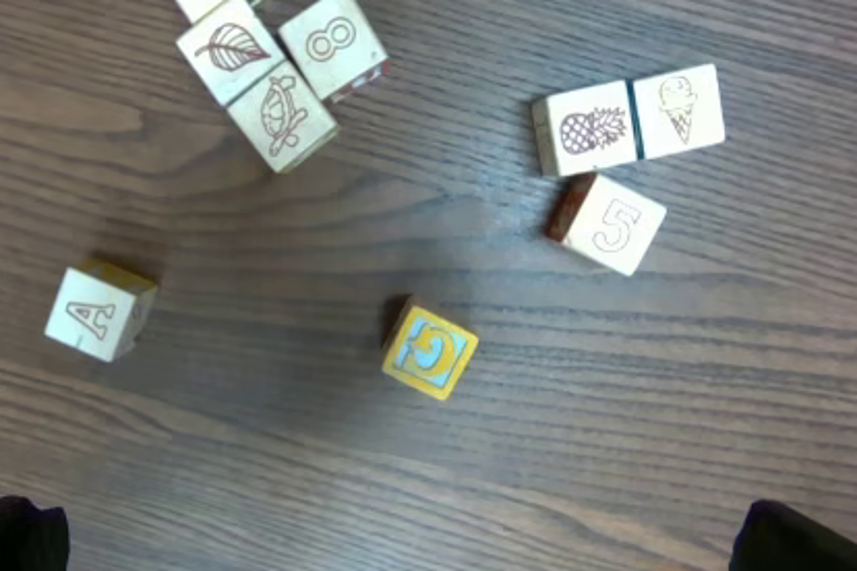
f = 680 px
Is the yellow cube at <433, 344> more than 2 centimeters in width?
Yep
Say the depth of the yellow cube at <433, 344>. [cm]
26.5
